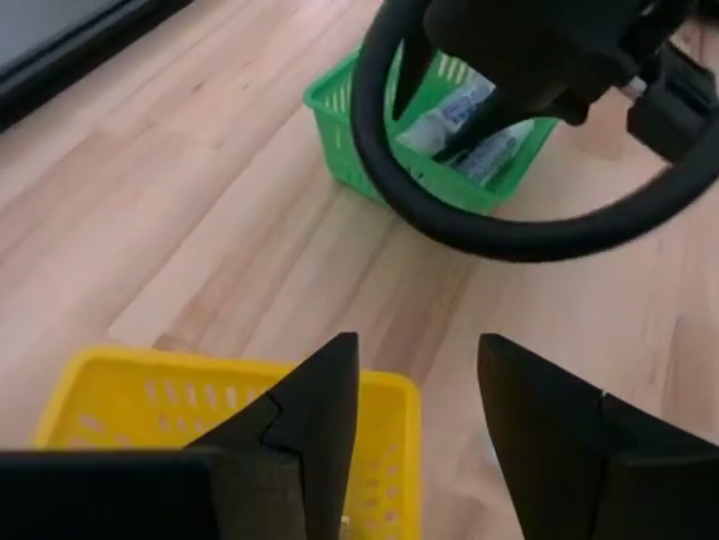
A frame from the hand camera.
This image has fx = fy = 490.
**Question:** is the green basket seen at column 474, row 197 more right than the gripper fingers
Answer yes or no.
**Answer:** yes

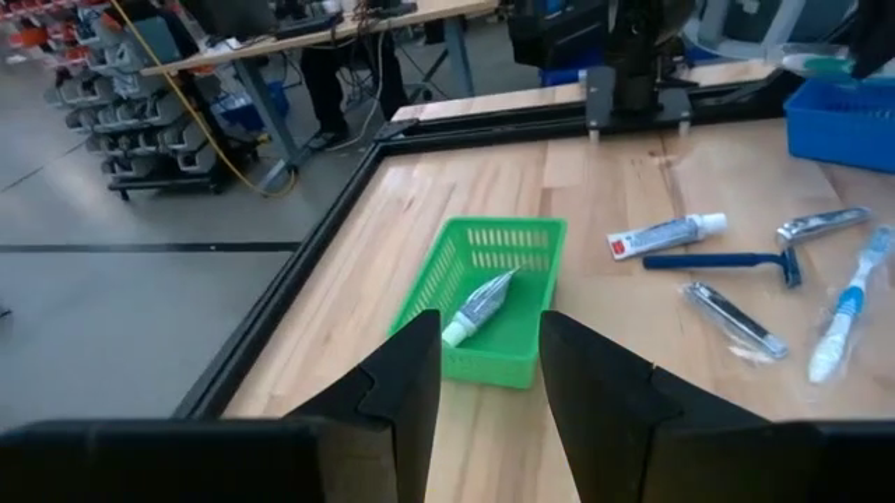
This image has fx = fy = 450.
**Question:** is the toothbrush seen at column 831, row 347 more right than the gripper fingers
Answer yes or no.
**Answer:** yes

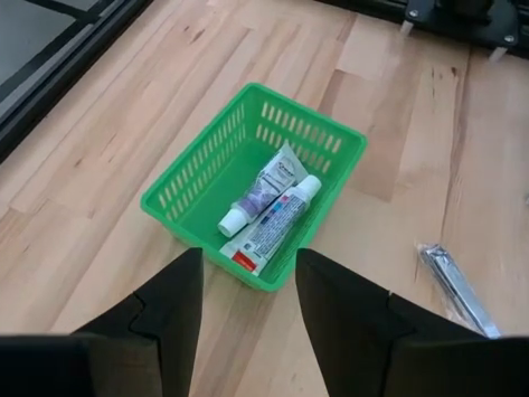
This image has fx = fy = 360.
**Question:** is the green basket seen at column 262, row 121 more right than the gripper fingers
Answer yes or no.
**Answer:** yes

